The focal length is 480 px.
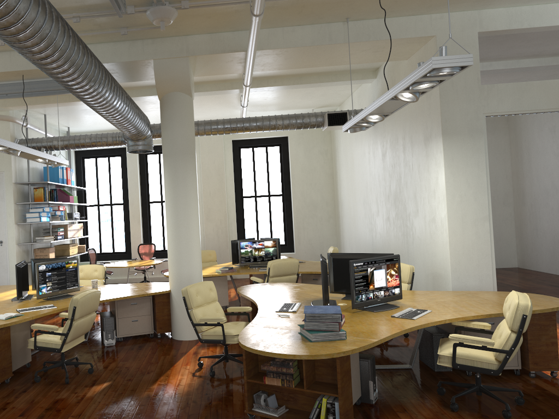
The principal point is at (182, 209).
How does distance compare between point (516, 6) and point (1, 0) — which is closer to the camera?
point (1, 0)

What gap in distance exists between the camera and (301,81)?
371 inches

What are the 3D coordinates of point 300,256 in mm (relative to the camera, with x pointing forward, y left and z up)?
(13558, -3297, -1322)

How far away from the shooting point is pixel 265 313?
209 inches

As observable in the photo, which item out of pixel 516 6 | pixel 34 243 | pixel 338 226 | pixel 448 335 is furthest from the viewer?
pixel 338 226

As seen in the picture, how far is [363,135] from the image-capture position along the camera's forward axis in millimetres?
10322

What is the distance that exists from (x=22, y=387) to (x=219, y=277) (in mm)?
4653

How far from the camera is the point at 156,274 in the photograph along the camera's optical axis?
45.7ft

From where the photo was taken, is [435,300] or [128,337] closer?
[435,300]

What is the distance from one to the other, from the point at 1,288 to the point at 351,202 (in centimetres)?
807

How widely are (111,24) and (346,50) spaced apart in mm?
3400

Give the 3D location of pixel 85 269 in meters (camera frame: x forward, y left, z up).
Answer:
(9.16, 1.84, -1.14)

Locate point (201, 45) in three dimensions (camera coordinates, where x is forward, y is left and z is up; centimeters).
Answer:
(693, -26, 235)

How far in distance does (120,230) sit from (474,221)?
49.5 ft

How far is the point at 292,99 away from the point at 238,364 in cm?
725

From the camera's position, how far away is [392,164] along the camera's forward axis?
8.63 m

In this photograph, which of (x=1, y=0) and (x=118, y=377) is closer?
(x=1, y=0)

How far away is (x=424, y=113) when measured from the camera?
7.13 meters

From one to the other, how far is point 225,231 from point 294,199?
7.01 feet

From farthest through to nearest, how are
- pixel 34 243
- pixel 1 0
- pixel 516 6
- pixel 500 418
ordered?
pixel 34 243
pixel 516 6
pixel 500 418
pixel 1 0

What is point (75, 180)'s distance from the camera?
1427 centimetres

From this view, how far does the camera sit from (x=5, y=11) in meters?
3.43

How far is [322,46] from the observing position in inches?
269
